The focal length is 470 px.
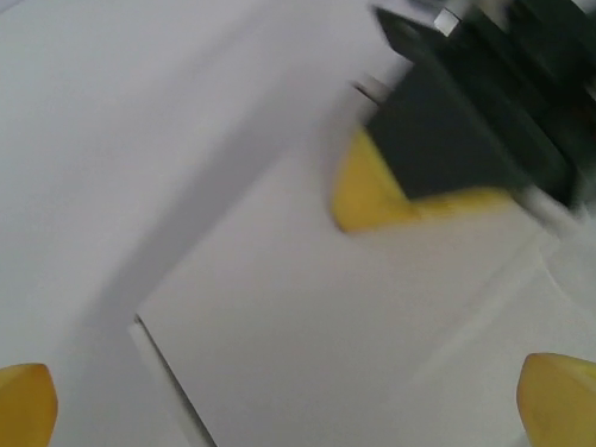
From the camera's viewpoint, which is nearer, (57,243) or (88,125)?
(57,243)

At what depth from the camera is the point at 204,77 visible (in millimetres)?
388

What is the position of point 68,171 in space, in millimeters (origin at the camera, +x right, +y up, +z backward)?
(-166, 37, -325)

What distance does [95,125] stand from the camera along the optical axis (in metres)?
0.350

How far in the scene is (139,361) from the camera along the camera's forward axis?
0.264 meters

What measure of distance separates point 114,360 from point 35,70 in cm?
26.3

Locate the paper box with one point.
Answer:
[368,344]

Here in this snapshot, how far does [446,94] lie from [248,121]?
0.768 ft

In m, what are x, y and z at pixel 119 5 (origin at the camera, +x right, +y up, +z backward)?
(-0.170, 0.208, -0.428)

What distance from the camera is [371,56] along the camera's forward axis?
1.383ft

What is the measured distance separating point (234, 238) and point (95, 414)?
0.128 meters

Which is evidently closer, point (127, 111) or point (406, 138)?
point (406, 138)

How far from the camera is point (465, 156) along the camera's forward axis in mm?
156

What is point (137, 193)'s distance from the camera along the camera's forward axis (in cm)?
32.3

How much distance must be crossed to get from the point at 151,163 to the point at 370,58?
8.57 inches

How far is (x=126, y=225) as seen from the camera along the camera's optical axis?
1.013ft

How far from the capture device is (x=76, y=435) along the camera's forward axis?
241mm

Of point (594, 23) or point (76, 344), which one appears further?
point (76, 344)
